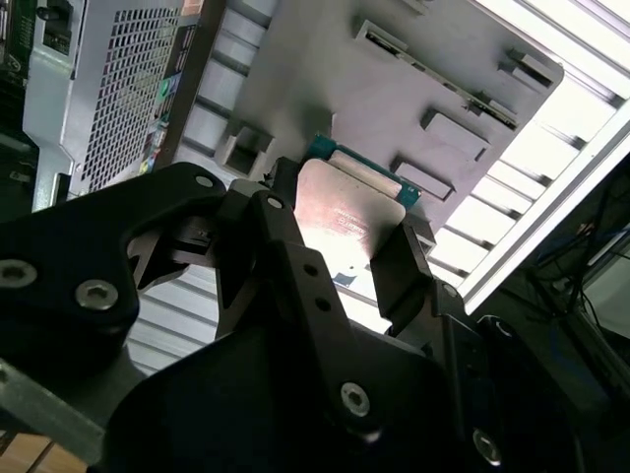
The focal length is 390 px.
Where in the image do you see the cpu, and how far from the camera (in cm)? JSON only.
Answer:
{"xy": [349, 209], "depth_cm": 15.5}

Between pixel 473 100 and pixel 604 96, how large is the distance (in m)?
0.113

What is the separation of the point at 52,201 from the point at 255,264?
0.167 metres

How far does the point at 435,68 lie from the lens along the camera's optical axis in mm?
300

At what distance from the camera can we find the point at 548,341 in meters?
1.583

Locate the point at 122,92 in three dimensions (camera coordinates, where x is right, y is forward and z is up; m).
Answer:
(-0.105, 0.213, 0.078)

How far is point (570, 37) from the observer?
289 mm

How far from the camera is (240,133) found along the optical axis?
0.313m

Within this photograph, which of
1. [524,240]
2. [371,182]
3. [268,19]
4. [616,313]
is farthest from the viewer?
[616,313]

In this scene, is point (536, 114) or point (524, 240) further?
point (524, 240)

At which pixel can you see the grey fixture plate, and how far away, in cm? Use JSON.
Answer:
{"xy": [325, 69], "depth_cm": 30.5}

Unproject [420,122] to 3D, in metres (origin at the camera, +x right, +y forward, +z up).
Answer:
(0.089, 0.322, 0.092)

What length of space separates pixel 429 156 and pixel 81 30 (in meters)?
0.266

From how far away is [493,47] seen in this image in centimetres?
29.1

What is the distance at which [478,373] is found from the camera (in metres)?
0.087

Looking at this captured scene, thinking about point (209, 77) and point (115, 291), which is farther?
point (209, 77)

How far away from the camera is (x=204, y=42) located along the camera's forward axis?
0.289 m

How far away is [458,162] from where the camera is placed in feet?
1.106

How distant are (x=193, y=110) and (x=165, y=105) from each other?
1.42 inches
